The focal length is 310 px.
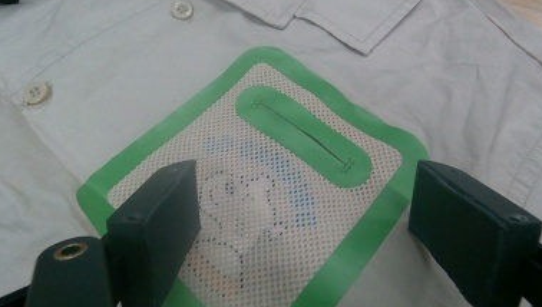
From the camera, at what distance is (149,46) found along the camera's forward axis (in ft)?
0.481

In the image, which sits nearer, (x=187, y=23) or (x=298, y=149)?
(x=298, y=149)

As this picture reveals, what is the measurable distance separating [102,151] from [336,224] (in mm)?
91

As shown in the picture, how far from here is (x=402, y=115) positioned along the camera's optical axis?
0.124 meters

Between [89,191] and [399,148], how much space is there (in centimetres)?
11.4

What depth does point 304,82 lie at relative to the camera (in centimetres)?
13.3

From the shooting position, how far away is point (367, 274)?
9.2cm

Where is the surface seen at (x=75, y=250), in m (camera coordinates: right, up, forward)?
(-0.038, -0.019, 0.061)

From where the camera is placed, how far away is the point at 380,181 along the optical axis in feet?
0.357

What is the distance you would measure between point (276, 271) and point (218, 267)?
0.059ft

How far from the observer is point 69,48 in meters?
0.146

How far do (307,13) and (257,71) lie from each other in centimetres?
4.5

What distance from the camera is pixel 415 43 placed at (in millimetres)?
145

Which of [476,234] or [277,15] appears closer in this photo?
[476,234]

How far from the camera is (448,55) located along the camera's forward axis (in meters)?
0.138

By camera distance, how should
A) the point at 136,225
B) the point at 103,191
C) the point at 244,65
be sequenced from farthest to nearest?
the point at 244,65 → the point at 103,191 → the point at 136,225

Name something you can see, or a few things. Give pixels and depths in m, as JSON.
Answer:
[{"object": "green-edged pocket", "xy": [263, 195], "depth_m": 0.108}]

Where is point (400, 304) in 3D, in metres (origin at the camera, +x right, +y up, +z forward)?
(0.038, -0.044, 0.088)
